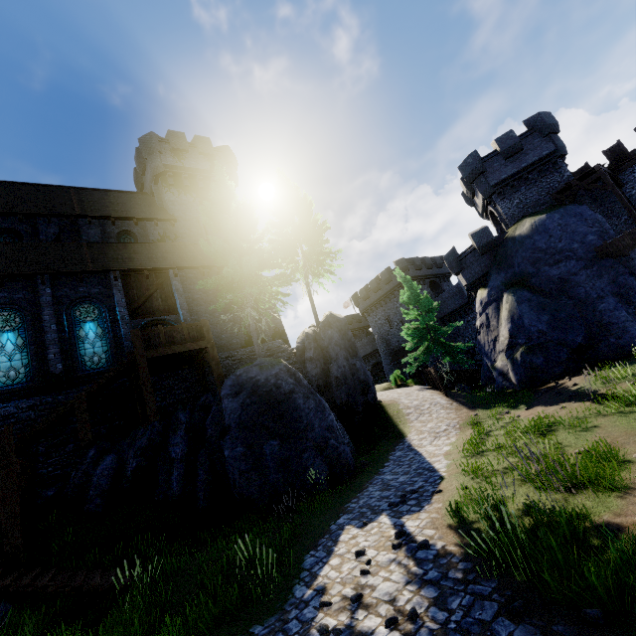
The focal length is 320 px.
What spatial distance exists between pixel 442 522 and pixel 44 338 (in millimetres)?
17752

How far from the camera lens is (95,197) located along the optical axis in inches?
948

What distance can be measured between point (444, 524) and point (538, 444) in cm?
454

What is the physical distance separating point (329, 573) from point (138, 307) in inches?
627

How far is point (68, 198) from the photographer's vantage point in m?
22.6

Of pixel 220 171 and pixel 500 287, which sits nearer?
pixel 220 171

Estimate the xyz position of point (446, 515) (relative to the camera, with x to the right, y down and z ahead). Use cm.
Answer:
(279, 427, 688)

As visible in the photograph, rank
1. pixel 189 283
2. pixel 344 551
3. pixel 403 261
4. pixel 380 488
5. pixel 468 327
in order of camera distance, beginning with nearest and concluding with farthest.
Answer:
1. pixel 344 551
2. pixel 380 488
3. pixel 189 283
4. pixel 468 327
5. pixel 403 261

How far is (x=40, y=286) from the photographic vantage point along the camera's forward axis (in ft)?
50.1

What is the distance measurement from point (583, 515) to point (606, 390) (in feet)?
24.3

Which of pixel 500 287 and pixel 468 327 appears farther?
pixel 468 327

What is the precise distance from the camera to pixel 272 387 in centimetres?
1402

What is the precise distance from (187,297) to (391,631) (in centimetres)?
1809

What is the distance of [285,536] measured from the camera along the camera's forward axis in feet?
31.8

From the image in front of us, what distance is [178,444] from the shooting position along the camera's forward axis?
14.0 meters

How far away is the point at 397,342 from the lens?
45.4m

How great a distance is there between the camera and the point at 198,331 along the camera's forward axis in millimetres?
15391

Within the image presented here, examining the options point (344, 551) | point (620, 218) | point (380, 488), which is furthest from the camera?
point (620, 218)

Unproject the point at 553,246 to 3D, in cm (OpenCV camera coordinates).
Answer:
(1492, -451, 2019)

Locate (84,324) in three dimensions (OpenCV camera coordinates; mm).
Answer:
(-11708, 325, 15977)

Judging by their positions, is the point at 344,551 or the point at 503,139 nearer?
the point at 344,551

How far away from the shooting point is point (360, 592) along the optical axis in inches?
218

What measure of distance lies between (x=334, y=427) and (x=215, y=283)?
10217 mm
